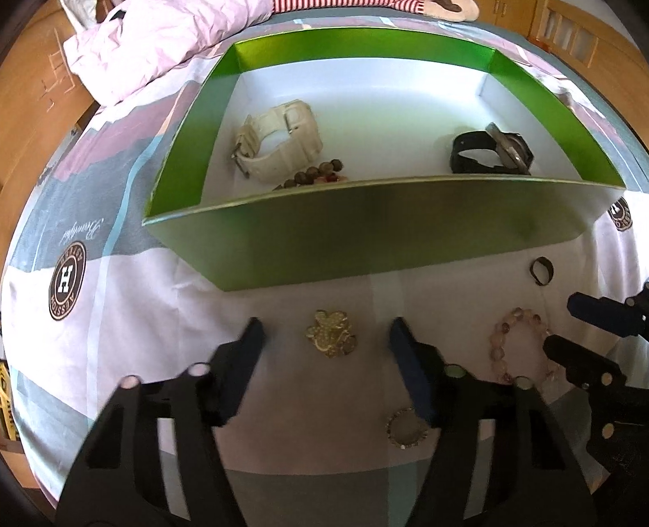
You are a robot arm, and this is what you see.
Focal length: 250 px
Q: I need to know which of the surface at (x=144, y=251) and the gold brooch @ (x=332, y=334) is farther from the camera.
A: surface at (x=144, y=251)
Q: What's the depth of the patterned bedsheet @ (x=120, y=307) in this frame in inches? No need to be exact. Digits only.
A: 5
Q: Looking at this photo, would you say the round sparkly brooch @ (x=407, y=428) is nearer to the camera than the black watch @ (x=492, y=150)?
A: yes
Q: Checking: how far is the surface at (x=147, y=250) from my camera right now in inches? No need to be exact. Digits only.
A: 6
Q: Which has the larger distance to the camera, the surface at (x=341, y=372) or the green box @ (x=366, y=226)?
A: surface at (x=341, y=372)
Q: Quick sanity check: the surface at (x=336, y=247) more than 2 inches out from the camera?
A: yes
